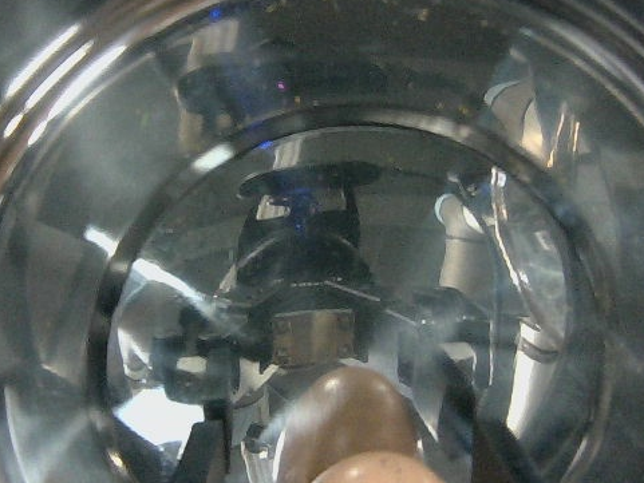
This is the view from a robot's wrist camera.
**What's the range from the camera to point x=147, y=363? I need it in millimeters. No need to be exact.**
165

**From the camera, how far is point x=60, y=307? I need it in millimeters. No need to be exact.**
166

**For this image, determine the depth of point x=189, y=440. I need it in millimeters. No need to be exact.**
140

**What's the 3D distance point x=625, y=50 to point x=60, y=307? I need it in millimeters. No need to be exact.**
156

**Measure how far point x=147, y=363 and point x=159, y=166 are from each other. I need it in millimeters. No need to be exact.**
53

